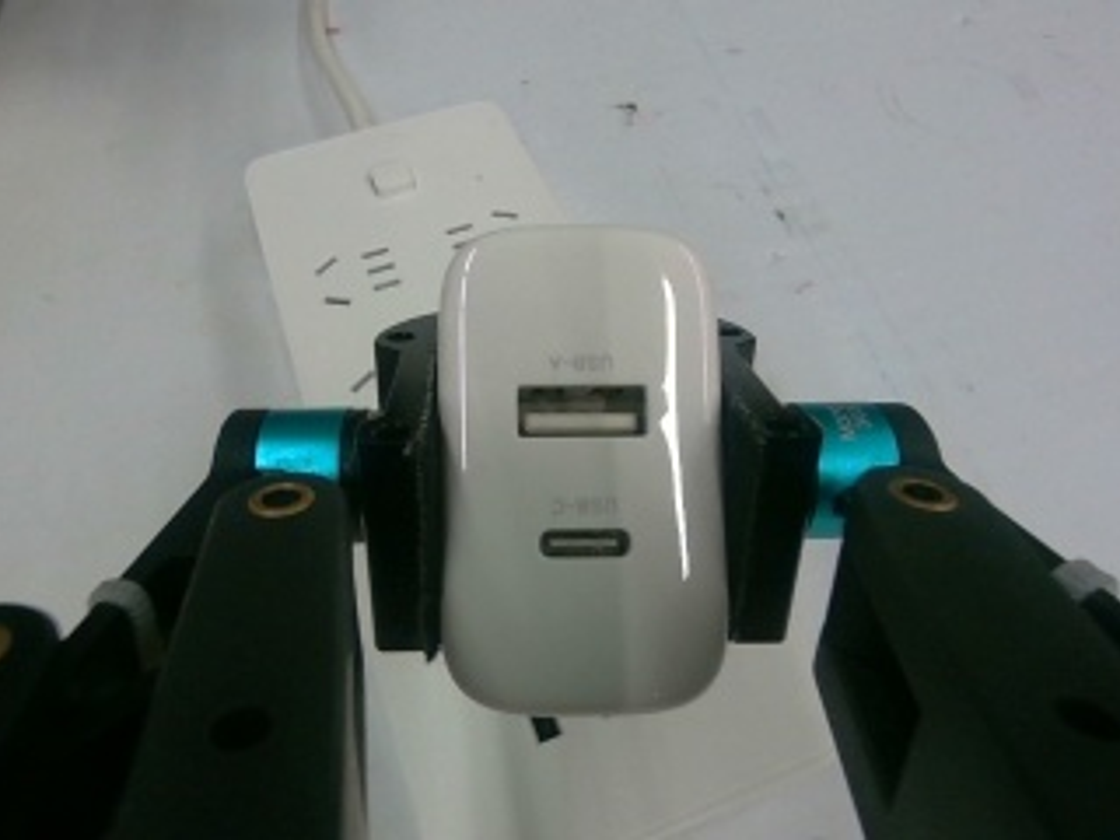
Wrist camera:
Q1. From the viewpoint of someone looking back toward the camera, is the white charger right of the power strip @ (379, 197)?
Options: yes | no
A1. no

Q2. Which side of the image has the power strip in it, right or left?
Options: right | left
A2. left

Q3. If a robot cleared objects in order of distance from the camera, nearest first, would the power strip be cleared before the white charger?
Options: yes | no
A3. no

